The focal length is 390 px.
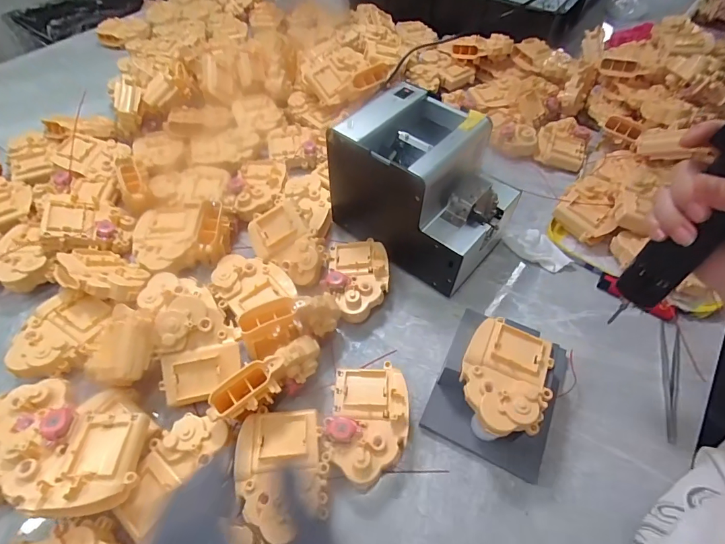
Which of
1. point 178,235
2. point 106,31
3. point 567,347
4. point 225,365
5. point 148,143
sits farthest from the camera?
point 106,31

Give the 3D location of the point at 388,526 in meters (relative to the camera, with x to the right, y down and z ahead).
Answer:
(0.021, 0.208, 0.320)

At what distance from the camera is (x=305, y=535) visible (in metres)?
0.303

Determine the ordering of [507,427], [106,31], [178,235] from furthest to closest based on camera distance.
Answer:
[106,31] > [178,235] > [507,427]

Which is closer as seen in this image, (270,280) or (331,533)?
(331,533)

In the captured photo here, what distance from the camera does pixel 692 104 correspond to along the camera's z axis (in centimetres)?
52.9

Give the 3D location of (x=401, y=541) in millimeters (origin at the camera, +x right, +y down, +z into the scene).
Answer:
(32, 217, 315)

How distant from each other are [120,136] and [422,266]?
49.7cm

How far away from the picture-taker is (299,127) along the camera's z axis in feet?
1.921

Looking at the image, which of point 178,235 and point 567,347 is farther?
point 178,235

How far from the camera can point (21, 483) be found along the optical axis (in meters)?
0.278

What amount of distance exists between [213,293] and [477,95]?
0.529 m

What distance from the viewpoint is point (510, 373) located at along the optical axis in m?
0.340

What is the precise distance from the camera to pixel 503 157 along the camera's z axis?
576 millimetres

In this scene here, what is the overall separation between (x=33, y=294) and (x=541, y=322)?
578 millimetres

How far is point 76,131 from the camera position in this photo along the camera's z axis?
55.5 centimetres

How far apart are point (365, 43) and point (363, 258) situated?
1.275 feet

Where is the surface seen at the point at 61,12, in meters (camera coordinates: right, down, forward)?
(-0.896, -0.773, 1.161)

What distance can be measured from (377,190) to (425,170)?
0.081 m

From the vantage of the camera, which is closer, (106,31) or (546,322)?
(546,322)

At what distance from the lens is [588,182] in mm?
510

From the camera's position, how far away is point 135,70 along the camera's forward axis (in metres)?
0.596

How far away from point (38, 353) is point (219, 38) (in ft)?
2.190
